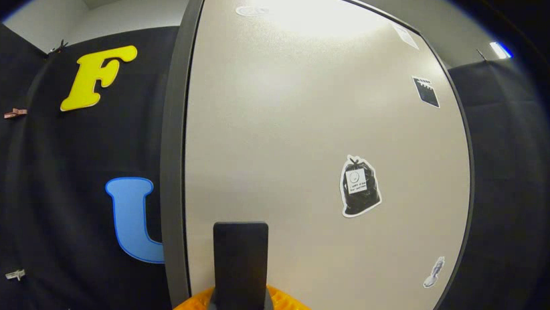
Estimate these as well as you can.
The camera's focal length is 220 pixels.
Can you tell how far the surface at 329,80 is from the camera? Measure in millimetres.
201 millimetres
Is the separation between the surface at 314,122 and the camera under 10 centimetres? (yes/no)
no
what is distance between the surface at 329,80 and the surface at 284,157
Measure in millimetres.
101 millimetres
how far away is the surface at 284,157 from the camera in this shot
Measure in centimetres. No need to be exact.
18 centimetres
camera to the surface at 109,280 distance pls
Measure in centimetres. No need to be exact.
40 centimetres
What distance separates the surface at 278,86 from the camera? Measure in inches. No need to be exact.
7 inches
